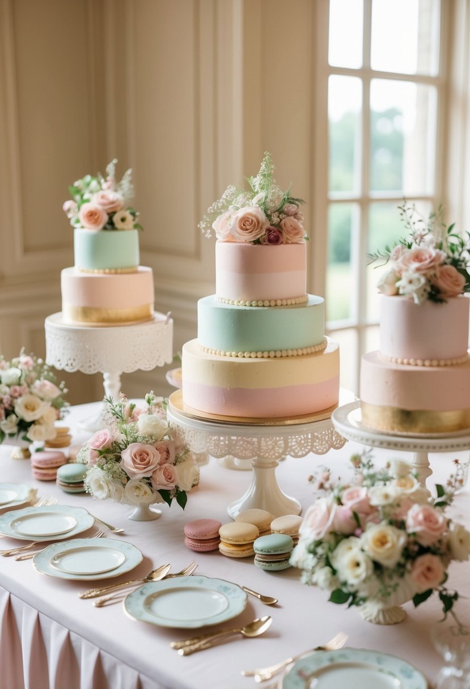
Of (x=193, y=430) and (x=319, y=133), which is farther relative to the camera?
(x=319, y=133)

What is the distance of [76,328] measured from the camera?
10.1ft

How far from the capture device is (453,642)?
1388 millimetres

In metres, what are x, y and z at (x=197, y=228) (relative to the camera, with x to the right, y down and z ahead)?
(-0.20, -0.61, 4.25)

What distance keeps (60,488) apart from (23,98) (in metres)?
2.59

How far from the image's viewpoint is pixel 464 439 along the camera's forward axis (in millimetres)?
1858

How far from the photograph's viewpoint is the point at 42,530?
7.29 ft

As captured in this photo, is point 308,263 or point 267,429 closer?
point 267,429

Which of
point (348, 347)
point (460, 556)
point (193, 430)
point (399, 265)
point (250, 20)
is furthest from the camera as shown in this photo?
point (348, 347)

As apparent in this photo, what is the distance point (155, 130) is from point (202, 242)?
71cm

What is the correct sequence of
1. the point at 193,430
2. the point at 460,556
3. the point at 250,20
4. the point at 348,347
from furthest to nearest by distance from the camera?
the point at 348,347
the point at 250,20
the point at 193,430
the point at 460,556

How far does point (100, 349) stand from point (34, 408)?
374mm

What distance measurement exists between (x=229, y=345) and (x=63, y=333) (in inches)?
40.0

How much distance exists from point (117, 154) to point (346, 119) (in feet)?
4.32

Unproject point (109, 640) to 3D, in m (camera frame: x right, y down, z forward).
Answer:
(-0.26, 0.62, 1.69)

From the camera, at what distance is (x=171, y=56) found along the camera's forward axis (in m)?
4.20

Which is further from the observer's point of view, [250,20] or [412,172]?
[412,172]

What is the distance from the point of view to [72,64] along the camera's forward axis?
4.56m

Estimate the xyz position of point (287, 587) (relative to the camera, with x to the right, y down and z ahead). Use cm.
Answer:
(12, 58, 193)

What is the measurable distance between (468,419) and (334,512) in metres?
0.49

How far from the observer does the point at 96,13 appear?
14.9 feet

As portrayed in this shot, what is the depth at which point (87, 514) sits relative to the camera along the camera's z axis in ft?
7.57

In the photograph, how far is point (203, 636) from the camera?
1687 millimetres
